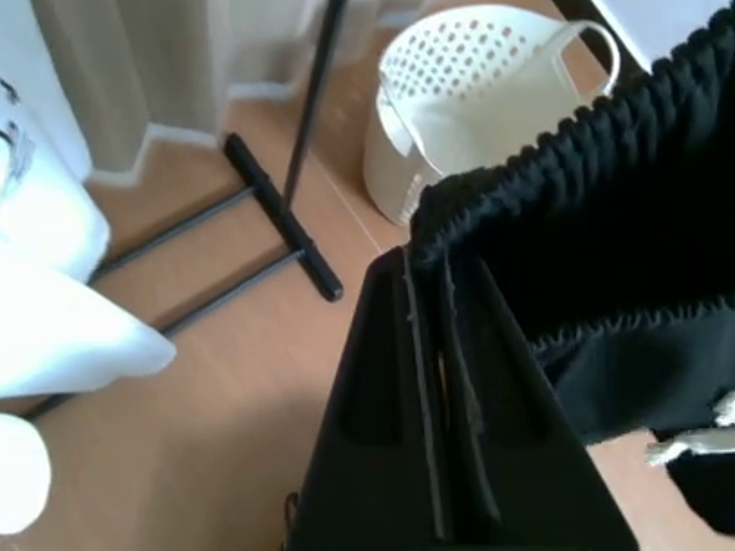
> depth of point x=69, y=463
1041 mm
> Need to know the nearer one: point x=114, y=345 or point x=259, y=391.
Point x=114, y=345
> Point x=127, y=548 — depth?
1018 mm
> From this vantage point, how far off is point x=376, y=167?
1141 mm
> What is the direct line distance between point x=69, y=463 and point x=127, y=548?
182 mm
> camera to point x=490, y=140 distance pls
1363 mm
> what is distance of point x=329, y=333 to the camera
1192 mm
